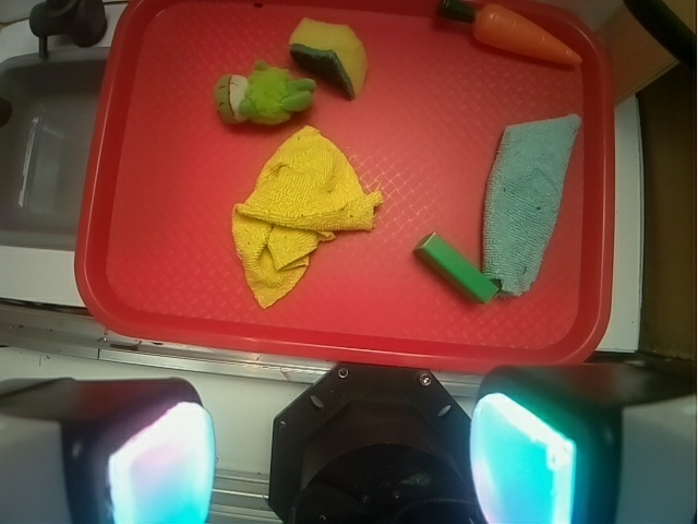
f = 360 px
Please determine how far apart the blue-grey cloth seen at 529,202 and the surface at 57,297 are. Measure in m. approx. 0.400 m
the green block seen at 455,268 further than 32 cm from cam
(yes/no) no
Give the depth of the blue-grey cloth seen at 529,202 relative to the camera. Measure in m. approx. 0.267 m
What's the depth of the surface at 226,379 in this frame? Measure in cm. approx. 28.6 cm
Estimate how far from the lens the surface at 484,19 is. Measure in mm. approx. 274 mm
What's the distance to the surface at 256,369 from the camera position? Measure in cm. approx. 28.5 cm
